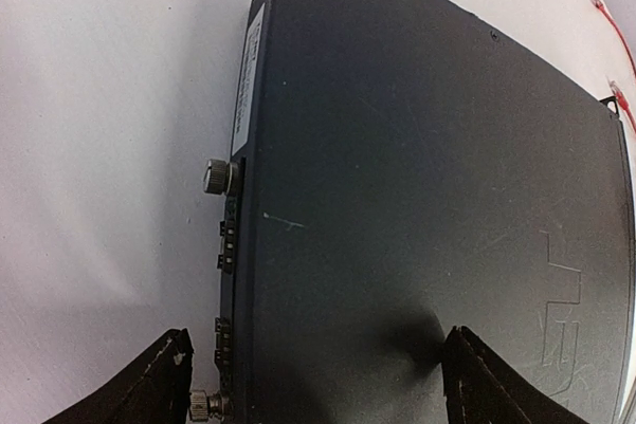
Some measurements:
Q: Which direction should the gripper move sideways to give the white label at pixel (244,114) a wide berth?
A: Right.
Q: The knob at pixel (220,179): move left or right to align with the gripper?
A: Right.
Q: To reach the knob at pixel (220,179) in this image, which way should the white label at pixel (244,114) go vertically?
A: Down.
